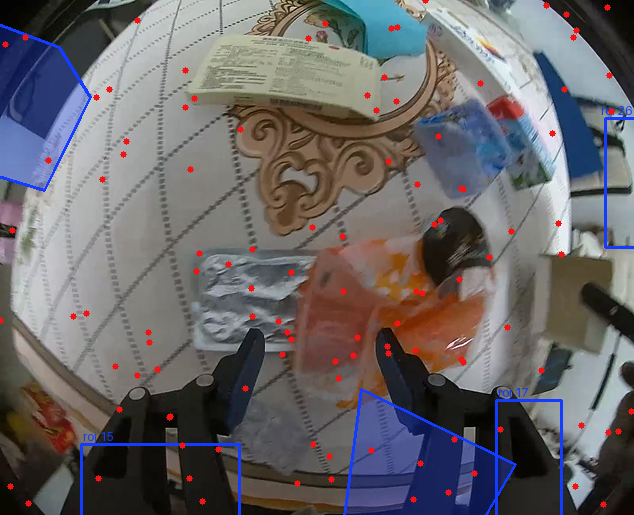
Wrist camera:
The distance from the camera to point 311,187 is 214 mm.
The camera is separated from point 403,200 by 229 mm.
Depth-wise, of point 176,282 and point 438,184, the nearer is point 176,282.
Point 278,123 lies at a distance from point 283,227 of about 108 mm.
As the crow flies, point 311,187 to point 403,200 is 94 mm.
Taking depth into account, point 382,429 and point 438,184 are 285 mm apart.
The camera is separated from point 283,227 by 212 mm.
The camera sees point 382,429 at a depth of 231 mm.
